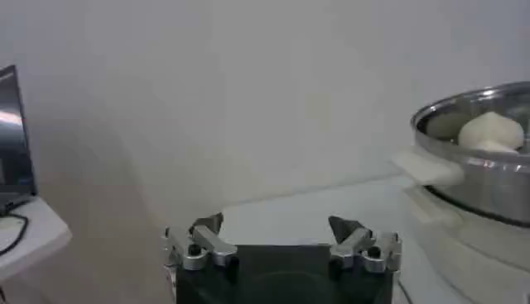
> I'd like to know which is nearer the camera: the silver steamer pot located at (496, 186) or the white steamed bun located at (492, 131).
silver steamer pot
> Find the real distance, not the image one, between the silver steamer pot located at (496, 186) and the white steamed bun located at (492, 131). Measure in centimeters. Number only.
17.0
